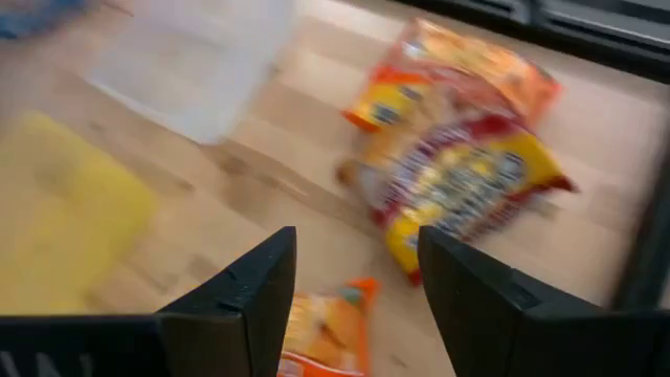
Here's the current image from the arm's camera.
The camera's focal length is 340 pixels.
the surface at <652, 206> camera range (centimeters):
23.1
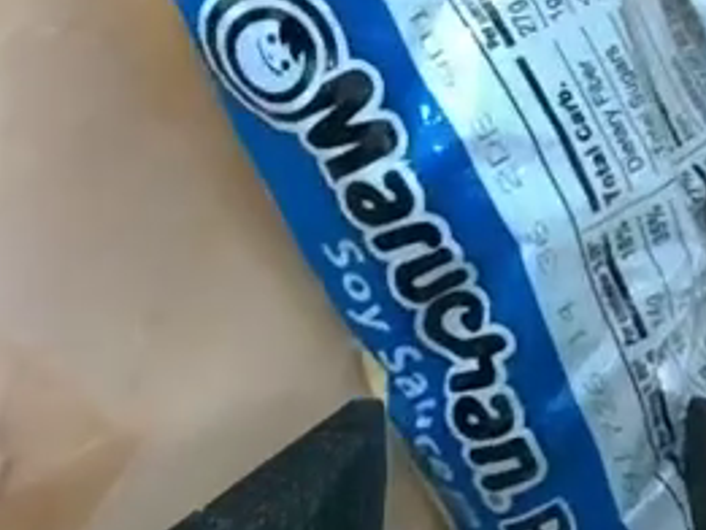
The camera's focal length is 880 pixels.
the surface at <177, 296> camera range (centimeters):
9.9
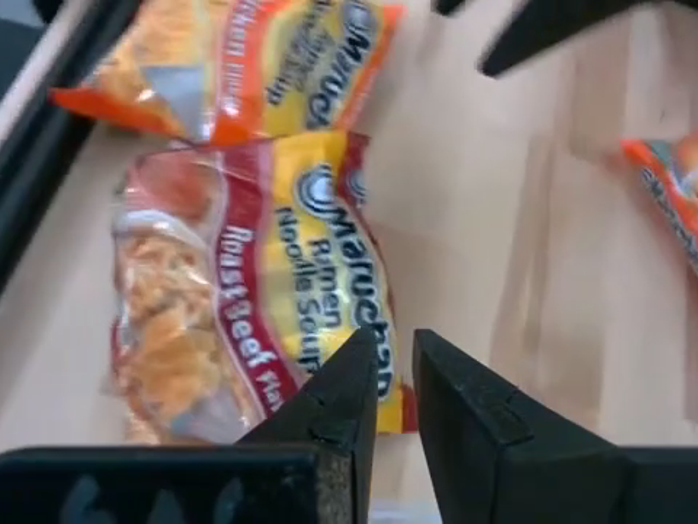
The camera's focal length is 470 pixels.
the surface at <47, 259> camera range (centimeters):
20.5
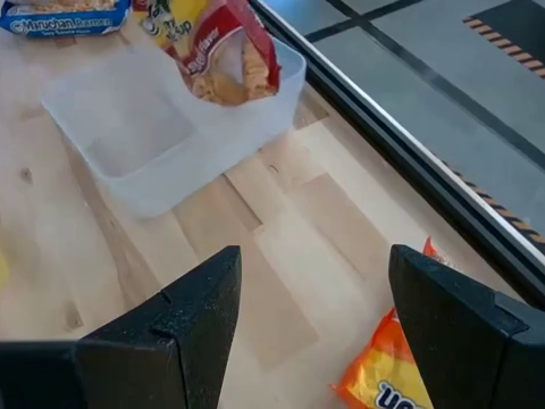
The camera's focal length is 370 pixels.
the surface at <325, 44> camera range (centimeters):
176.2
